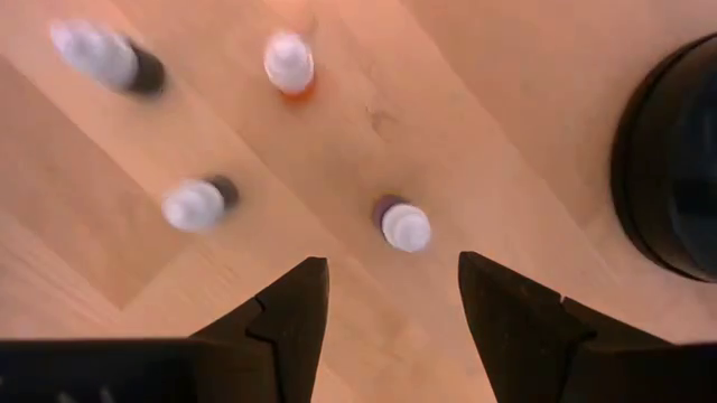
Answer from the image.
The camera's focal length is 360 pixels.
pos of the bottle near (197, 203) relative to cam, x right, y down, z forward, in inches
Answer:
(-2.3, 0.0, 5.2)
